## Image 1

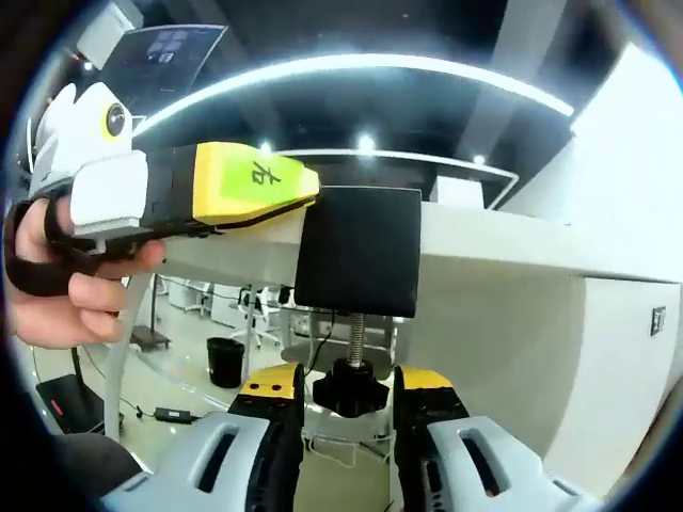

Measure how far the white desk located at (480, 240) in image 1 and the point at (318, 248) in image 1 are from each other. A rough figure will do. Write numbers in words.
seven centimetres
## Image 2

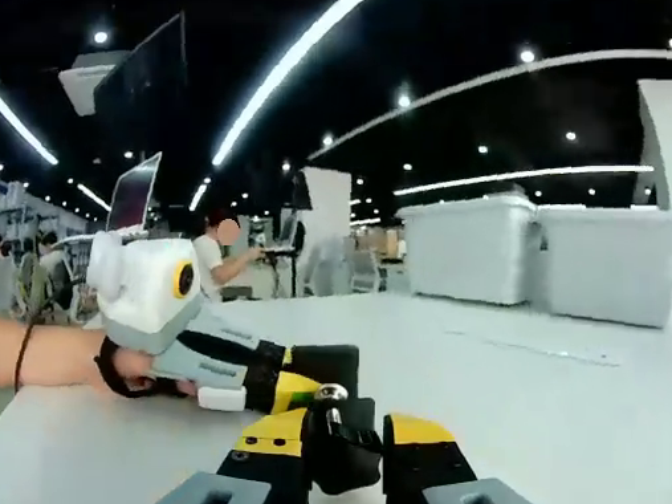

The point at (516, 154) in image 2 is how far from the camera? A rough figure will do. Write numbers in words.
three hundred ninety-one centimetres
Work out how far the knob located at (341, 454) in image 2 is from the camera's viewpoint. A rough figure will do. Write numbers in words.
nine centimetres
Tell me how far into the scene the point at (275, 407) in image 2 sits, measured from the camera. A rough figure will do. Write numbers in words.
sixteen centimetres
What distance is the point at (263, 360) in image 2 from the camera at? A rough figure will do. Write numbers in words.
nineteen centimetres
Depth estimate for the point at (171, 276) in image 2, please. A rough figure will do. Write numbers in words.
fifteen centimetres
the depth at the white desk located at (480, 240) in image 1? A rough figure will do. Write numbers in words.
eight centimetres
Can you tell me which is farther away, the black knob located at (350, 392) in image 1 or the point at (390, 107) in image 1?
the point at (390, 107) in image 1
